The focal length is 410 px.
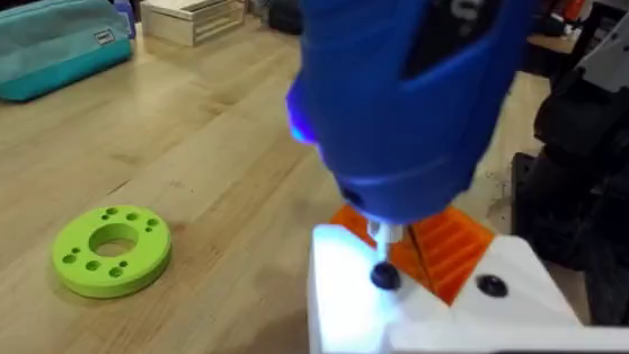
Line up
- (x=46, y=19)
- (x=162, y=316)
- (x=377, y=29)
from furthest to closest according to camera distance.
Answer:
(x=46, y=19) > (x=162, y=316) > (x=377, y=29)

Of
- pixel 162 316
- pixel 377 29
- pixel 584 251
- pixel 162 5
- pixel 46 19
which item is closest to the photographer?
pixel 377 29

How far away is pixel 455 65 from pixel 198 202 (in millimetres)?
353

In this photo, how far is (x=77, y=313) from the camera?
0.965ft

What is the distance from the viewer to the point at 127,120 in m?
0.510

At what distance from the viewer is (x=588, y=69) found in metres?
0.383

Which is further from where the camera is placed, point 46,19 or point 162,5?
point 162,5

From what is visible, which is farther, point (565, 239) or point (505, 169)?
point (505, 169)

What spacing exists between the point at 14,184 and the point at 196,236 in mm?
191

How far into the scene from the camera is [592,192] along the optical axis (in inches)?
17.26

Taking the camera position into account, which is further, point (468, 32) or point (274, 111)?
point (274, 111)

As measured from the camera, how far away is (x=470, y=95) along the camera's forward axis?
0.331 feet

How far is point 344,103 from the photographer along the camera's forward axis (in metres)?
0.104

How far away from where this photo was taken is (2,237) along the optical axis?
1.102 feet

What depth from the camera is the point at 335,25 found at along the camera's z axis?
0.096m

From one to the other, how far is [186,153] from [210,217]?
0.111m

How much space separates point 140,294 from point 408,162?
0.279 m

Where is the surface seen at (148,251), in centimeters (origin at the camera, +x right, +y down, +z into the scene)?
(-13.5, 6.1, 32.7)

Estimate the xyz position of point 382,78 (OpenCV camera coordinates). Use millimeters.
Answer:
(16, -23, 97)

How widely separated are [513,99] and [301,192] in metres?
0.509

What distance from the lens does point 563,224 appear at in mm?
445

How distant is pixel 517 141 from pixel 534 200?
0.187 metres

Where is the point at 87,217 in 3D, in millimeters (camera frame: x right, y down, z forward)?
(-195, 34, 343)
